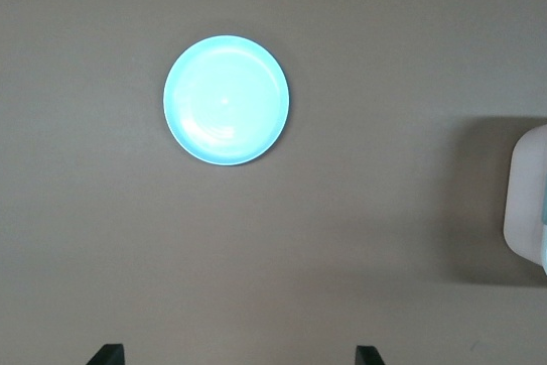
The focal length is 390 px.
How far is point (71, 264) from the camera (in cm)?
63.1
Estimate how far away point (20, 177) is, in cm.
61.6
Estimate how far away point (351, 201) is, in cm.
60.1
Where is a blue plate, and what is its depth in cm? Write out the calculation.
Position in the image: (226, 87)
Opposite edges: (226, 35), (226, 164)
Size in pixels = 164 - 35 = 129 px
True size ~ 18.6 cm
Distance = focal length * true size / size in pixels = 390 * 18.6 / 129 = 56.2 cm
